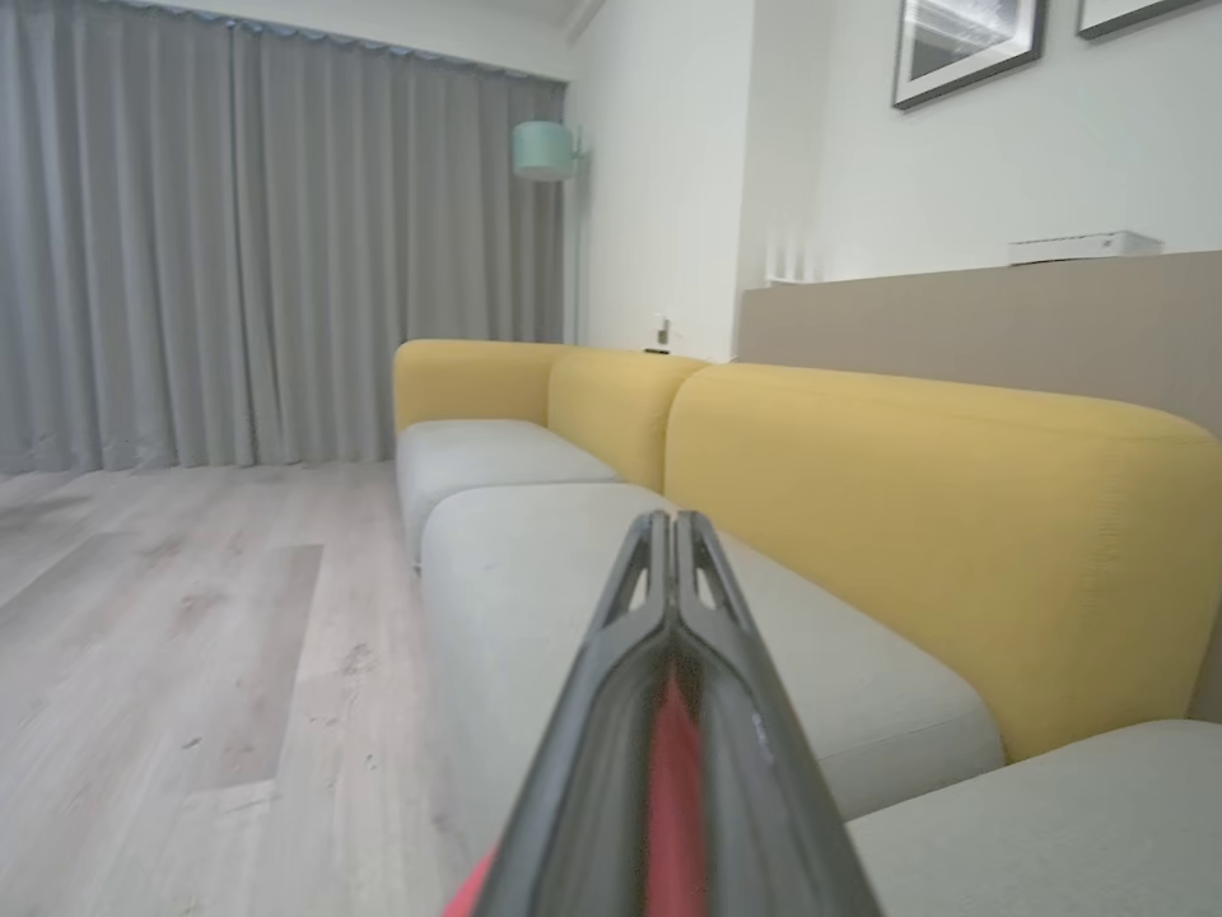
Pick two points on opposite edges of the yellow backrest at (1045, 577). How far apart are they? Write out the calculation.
Actual size: about 70.7 cm
Endpoints: (753, 546), (1220, 597)
Size in pixels = sqrt((1220 - 753)^2 + (597 - 546)^2) = 470 px
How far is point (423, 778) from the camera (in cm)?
99.9
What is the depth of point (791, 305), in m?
1.65
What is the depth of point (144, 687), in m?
1.18
